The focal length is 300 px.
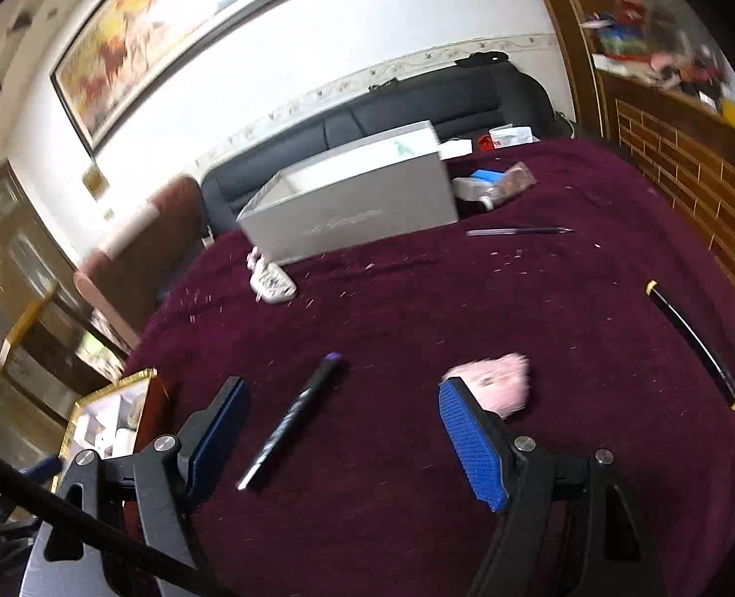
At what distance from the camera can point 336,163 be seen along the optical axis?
48.5cm

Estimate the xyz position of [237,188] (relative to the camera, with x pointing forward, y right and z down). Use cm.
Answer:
(137.0, -64.8, -56.0)

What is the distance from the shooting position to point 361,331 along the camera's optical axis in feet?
0.96

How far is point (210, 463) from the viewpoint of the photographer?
67 mm

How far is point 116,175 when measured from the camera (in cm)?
149.5

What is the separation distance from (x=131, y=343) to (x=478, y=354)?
153.0 centimetres

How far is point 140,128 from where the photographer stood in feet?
4.24

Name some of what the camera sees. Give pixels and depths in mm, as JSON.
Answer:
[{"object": "grey open box", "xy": [354, 206], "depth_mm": 355}, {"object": "maroon cloth", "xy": [433, 314], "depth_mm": 273}, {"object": "dark sofa", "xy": [408, 112], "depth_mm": 1118}, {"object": "purple cap", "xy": [333, 357], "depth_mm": 270}, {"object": "thin pen", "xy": [519, 231], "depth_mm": 302}]

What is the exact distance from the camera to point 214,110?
50.82 inches

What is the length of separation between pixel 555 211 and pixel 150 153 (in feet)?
6.96

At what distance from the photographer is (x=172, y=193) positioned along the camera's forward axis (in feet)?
4.53

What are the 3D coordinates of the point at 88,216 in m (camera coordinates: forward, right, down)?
(1.714, -2.374, -0.730)

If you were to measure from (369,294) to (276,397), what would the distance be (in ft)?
0.47

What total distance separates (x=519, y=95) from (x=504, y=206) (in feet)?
3.55

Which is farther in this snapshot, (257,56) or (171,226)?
(171,226)

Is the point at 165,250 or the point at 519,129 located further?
the point at 165,250

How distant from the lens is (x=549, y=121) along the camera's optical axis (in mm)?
991

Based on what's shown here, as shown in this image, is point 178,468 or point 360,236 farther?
point 360,236
